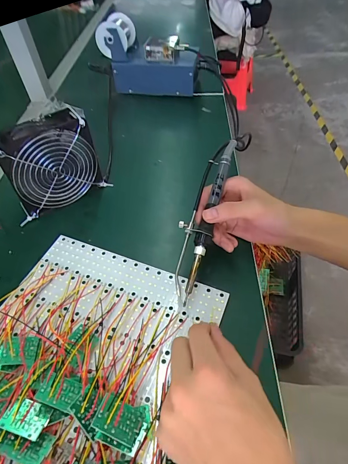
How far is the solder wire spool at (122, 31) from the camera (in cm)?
61.1
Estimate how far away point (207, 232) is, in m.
0.339
